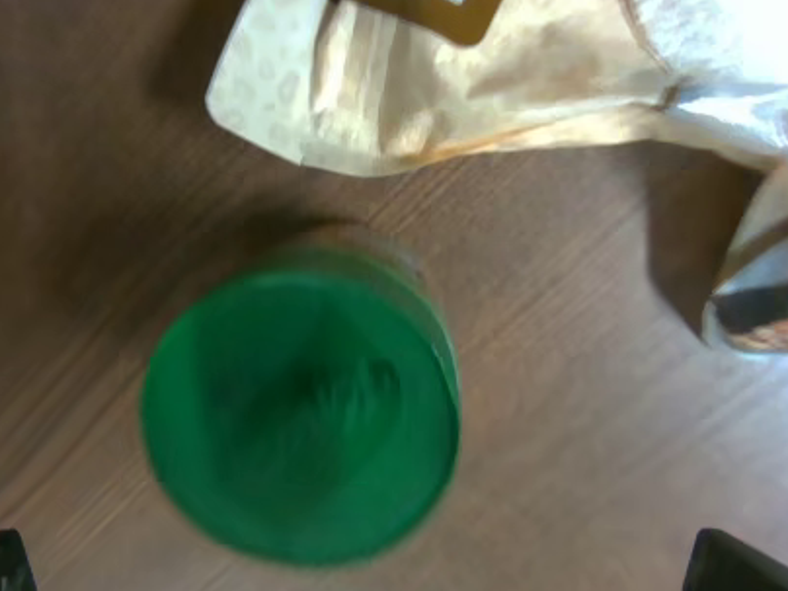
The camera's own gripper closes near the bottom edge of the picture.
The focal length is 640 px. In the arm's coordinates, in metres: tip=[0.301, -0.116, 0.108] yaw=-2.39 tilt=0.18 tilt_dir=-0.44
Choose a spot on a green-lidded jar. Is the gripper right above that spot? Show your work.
Green-lidded jar: pixel (301, 385)
Spot straight below the gripper: (374, 461)
Error right in the picture ≈ -0.014 m
Error up in the picture ≈ 0.016 m
Picture right, in the arm's axes = (cos(yaw), sin(yaw)) = (cos(-2.39), sin(-2.39)) = (-0.731, -0.683)
Picture up, in the arm's axes = (-sin(yaw), cos(yaw)) = (0.683, -0.731)
Move = error right × picture right + error up × picture up = -0.014 × (-0.731, -0.683) + 0.016 × (0.683, -0.731) = (0.021, -0.002) m
Goal = tip + move = (0.301, -0.116) + (0.021, -0.002) = (0.322, -0.118) m
Length of the move = √(0.021² + (-0.002)²) = 0.021 m
Lined up (within 0.02 m)? 0.021 ≥ 0.02, so no
